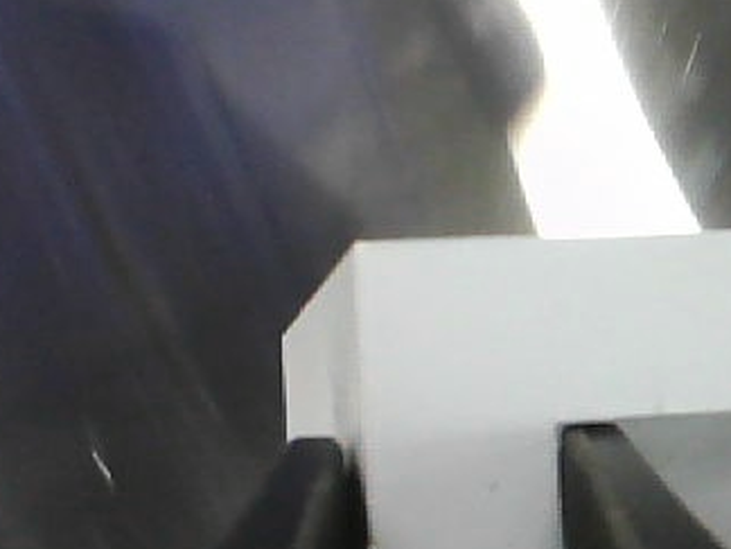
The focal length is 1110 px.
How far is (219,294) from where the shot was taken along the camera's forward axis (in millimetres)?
270

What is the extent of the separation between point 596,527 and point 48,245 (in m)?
0.200

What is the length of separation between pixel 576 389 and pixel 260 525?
0.036m

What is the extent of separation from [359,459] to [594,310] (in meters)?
0.029

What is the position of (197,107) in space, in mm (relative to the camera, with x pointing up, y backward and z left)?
(43, -290, 43)

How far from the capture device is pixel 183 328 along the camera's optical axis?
266mm

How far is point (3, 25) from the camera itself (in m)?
0.294

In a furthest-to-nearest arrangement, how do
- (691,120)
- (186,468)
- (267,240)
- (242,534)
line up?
(691,120) → (267,240) → (186,468) → (242,534)

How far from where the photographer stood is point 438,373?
4.48 inches

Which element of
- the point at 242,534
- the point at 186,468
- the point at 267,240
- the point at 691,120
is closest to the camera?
the point at 242,534

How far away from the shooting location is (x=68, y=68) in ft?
0.954

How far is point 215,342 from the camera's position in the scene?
26.5 centimetres

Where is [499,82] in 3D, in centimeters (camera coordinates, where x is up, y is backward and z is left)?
(5.3, -30.3, -3.7)

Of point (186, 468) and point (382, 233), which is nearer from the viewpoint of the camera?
point (186, 468)

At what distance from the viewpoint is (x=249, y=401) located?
260 millimetres

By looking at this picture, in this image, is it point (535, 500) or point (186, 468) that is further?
point (186, 468)

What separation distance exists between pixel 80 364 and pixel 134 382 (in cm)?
1.3

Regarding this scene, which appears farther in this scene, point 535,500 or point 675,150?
point 675,150

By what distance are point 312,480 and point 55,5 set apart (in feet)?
0.739

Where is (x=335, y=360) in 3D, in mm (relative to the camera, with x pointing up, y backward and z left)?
(-10, -130, 3)

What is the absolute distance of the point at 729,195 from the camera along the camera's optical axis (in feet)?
0.977

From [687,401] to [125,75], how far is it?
21.1 centimetres

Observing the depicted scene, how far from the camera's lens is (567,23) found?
313 millimetres
